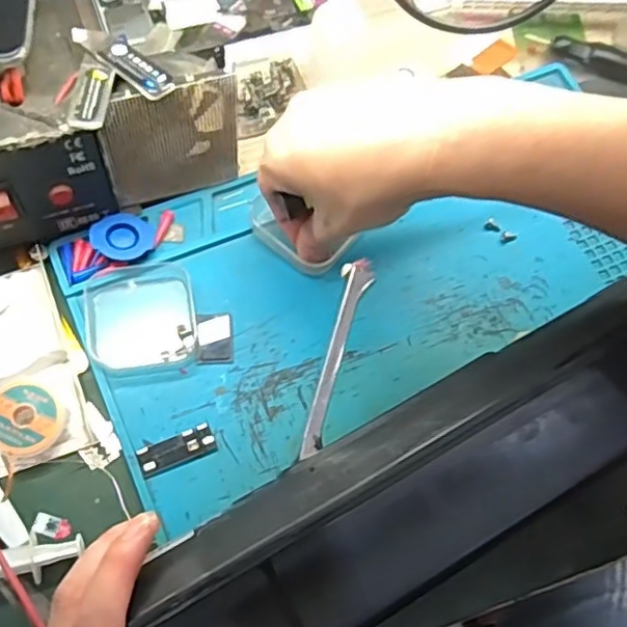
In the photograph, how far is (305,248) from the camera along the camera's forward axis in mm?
398

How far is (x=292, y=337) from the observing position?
1.279 ft

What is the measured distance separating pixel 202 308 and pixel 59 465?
0.12m

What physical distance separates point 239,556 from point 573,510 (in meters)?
0.19

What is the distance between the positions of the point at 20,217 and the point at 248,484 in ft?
0.67

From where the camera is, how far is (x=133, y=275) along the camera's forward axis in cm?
39.6

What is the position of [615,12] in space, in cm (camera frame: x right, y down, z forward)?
(21.8, -21.4, 52.7)

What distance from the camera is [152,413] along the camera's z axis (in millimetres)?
359

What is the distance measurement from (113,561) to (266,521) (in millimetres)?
65

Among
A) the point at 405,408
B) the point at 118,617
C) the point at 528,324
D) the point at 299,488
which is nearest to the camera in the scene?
the point at 118,617

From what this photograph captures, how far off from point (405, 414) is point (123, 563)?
0.14 meters

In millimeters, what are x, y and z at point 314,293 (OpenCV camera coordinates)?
(-1, -10, 403)

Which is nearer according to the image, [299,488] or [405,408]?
[299,488]

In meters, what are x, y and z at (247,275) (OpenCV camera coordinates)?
(-0.042, -0.021, 0.407)

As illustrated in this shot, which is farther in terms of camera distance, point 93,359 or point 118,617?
point 93,359

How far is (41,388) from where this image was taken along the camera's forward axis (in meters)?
0.35

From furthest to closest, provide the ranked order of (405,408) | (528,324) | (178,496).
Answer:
1. (528,324)
2. (178,496)
3. (405,408)

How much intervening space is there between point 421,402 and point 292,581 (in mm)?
105

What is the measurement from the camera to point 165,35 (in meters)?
0.50

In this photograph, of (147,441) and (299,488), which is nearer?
(299,488)

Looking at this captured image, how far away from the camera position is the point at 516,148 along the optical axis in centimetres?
28.2

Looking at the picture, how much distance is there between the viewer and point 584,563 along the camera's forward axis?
338 mm

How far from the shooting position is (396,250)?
421 mm
